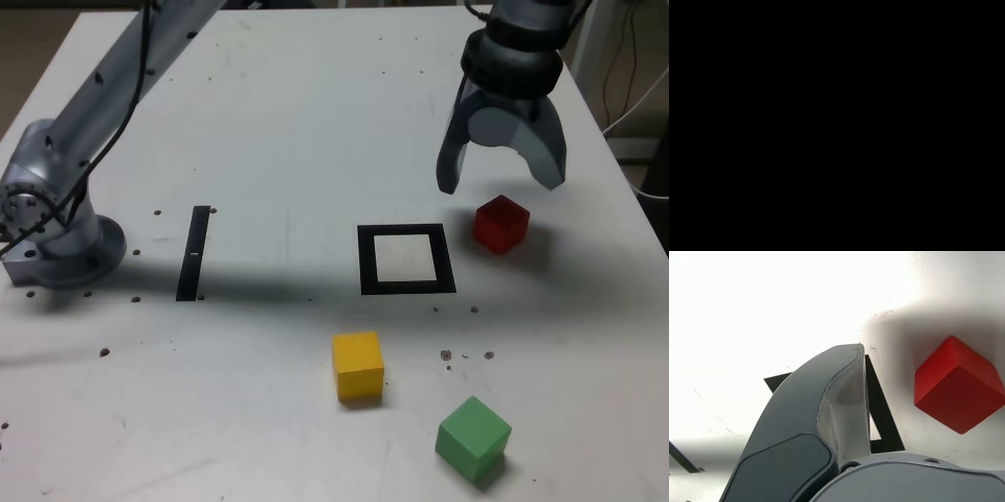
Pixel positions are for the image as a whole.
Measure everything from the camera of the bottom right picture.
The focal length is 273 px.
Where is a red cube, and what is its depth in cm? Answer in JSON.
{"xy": [960, 384], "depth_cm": 15.8}
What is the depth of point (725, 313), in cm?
20.7
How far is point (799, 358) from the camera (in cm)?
21.7
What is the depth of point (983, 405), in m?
0.16
